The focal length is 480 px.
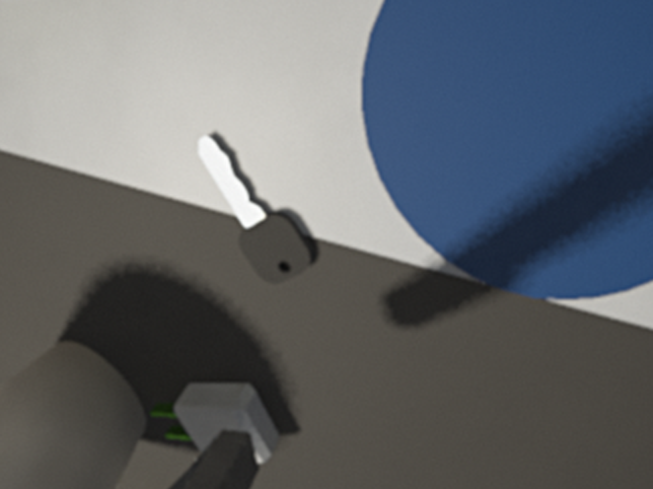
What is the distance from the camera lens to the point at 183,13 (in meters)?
0.116

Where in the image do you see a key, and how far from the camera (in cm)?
[262,228], 13.2 cm

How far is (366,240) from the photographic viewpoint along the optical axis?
0.421 feet

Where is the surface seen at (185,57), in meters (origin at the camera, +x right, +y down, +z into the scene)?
(-0.040, -0.050, 0.121)

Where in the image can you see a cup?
[33, 471]

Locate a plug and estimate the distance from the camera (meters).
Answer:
[220, 412], 0.156 meters

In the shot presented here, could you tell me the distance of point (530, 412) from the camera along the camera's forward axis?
0.138 m

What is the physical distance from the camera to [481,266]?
0.117 meters

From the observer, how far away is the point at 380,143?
0.365 ft

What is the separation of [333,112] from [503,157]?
0.141 feet

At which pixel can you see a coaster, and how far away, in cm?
[566, 94], 9.3 cm

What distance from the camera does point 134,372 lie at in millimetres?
187

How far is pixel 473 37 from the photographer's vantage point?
0.094 metres

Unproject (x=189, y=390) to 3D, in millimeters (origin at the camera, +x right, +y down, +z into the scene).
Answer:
(-53, 54, 171)

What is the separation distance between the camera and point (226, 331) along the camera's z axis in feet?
0.521

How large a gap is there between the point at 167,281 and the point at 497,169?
11.2 cm
